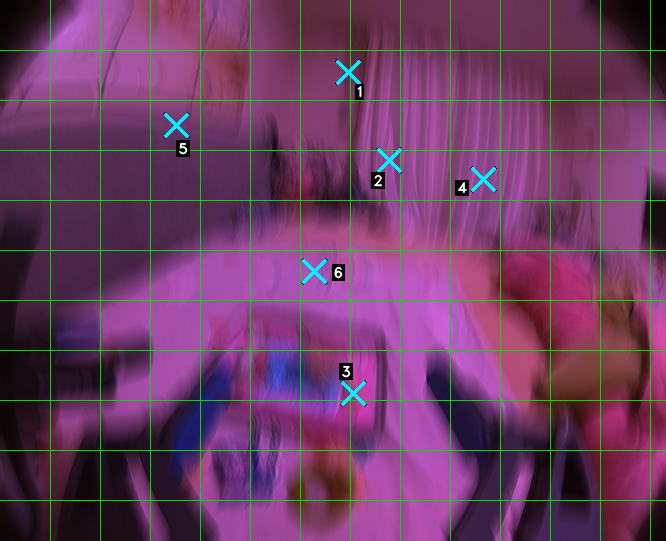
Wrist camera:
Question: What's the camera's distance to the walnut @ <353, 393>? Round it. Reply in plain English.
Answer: About 15 inches.

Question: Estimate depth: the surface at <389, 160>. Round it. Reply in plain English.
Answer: 90 inches.

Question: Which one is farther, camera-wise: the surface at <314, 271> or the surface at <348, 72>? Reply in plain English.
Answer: the surface at <348, 72>

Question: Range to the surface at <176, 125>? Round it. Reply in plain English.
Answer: Somewhere near 31 inches.

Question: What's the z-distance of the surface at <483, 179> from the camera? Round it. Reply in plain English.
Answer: Approximately 88 inches.

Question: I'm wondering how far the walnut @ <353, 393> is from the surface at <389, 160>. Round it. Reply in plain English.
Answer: About 97 inches, straight-line.

